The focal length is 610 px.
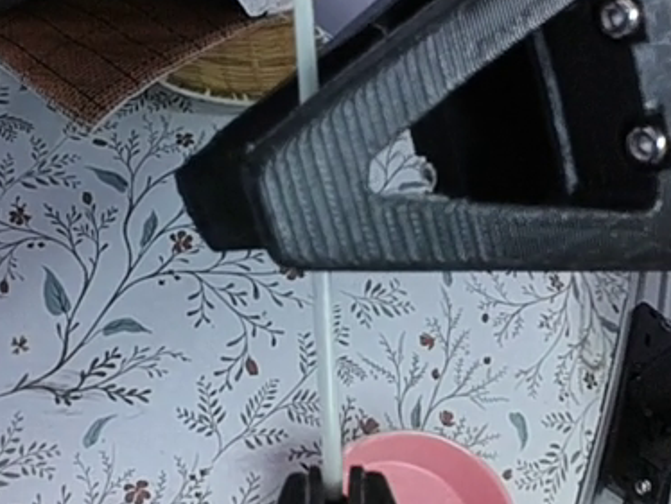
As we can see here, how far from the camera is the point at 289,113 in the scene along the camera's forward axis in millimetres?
83

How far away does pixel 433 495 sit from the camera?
33.8cm

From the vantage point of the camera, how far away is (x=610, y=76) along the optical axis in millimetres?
91

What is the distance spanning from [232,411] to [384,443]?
86 millimetres

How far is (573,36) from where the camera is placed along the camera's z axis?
3.62 inches

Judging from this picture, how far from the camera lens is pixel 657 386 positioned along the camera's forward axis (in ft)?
1.406

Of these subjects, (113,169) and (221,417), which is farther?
(113,169)

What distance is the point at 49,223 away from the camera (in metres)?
0.353

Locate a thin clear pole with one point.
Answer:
(327,361)

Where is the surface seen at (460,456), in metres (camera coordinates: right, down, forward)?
(0.071, 0.118, 0.334)

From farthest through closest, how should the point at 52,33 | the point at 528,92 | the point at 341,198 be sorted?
the point at 52,33
the point at 528,92
the point at 341,198

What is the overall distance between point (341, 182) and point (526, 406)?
0.381m

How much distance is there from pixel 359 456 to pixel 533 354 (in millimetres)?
189

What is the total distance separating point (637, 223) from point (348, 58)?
5.6cm

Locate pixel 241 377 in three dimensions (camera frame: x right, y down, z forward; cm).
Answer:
(-5.5, 7.4, 35.0)

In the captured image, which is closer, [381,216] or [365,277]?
[381,216]

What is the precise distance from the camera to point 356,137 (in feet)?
0.266

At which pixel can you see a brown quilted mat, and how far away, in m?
(97, 42), 0.391 m

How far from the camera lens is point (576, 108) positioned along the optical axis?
0.097 meters
